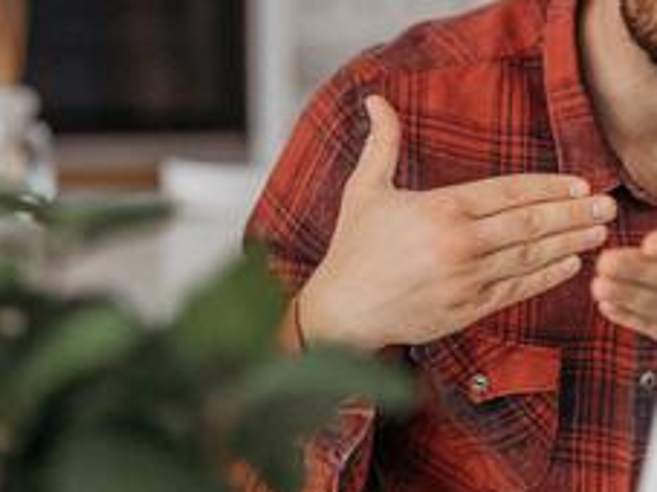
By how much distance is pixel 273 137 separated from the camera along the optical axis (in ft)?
19.2

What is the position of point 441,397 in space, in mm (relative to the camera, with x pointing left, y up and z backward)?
(-84, -112, -1724)

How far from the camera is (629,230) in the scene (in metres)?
1.79

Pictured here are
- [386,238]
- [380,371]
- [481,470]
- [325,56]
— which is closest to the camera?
[380,371]

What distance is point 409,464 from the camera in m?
1.76

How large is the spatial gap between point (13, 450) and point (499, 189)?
0.81 m

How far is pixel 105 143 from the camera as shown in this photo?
577cm

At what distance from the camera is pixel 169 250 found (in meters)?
3.62

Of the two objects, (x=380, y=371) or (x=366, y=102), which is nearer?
(x=380, y=371)

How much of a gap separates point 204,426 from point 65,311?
51 millimetres

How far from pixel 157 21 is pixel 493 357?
4175 millimetres

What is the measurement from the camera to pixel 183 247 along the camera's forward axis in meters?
3.66

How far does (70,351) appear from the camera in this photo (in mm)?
610

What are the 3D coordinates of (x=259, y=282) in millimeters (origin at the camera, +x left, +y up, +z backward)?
(19, -10, -644)

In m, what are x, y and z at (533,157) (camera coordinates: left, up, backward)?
(-0.16, 0.07, -1.81)

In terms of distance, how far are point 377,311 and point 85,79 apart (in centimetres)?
437

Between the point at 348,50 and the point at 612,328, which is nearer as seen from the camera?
the point at 612,328

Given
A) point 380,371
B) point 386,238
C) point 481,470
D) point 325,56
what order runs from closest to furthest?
point 380,371
point 386,238
point 481,470
point 325,56

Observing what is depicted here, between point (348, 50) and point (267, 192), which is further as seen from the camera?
point (348, 50)

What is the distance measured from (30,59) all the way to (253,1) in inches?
23.2

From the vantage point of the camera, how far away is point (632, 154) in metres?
1.83

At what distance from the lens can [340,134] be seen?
1.78 meters

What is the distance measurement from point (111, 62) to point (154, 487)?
5.25 m
